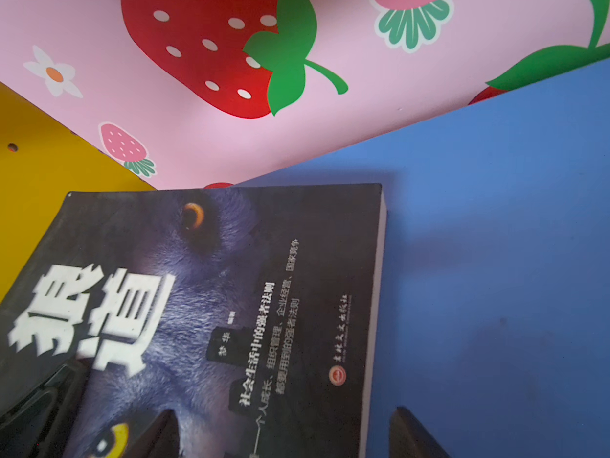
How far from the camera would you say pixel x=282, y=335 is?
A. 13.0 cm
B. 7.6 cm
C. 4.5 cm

A

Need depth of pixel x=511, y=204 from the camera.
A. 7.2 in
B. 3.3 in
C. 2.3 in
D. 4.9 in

D

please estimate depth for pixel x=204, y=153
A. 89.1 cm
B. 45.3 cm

B

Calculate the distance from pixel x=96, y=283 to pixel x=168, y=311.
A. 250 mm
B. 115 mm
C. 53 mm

C

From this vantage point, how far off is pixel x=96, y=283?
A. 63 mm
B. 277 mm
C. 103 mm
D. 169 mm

D

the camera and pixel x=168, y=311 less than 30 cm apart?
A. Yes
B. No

A

